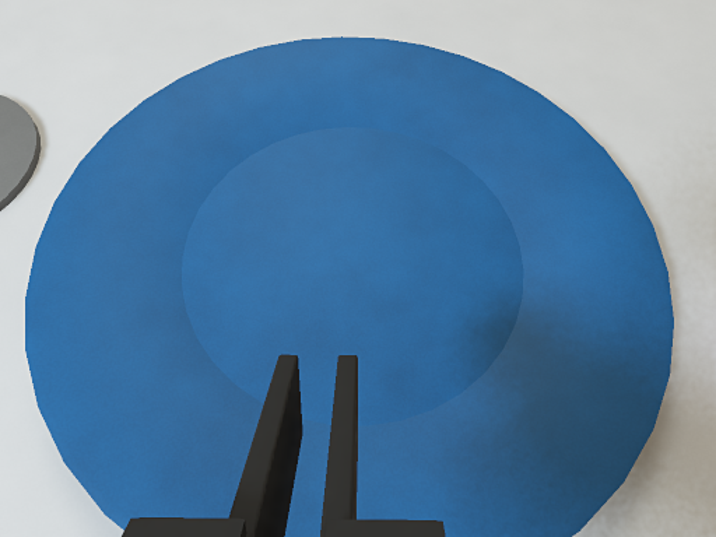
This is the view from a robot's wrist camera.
1. Depth check: which is nearer the camera, the plate at (x=369, y=258) or pixel (x=490, y=86)? Tell me briefly.
Pretty sure it's the plate at (x=369, y=258).
2. Which one is closer to the lens, pixel (x=505, y=6) or pixel (x=469, y=344), in this image? Tell me briefly.
I'd say pixel (x=469, y=344).
3. Is pixel (x=38, y=190) located more distant from the camera compared to pixel (x=547, y=471)? Write 1 for yes and 0 for no.
1
